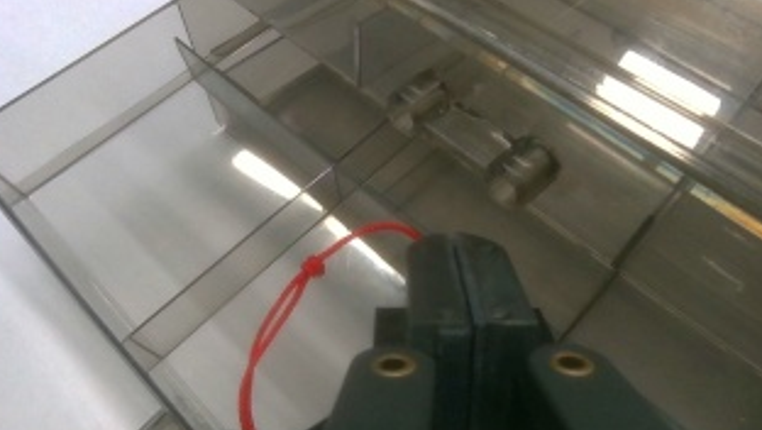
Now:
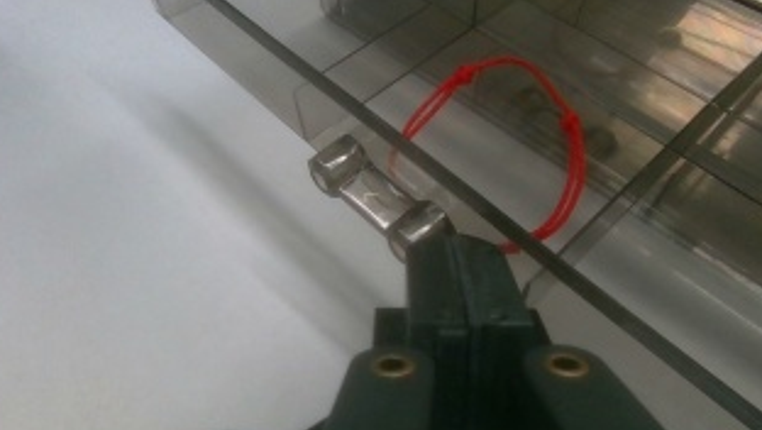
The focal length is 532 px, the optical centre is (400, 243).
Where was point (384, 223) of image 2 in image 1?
out of view
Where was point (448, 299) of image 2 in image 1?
on the gripper
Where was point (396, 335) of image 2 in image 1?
on the gripper
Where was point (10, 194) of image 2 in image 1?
out of view
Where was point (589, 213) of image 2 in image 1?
hidden
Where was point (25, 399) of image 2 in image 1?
out of view
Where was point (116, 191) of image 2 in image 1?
out of view
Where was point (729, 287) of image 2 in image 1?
out of view
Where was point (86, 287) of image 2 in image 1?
out of view
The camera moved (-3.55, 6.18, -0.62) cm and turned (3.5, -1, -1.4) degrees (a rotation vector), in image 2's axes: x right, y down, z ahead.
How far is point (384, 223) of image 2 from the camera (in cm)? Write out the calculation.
Same point in image 1: out of view, so can't triangulate
Estimated depth ≈ 10.5 cm
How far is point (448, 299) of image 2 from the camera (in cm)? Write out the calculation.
Same point in image 1: it moves with the camera, so can't triangulate
Estimated depth ≈ 8.3 cm
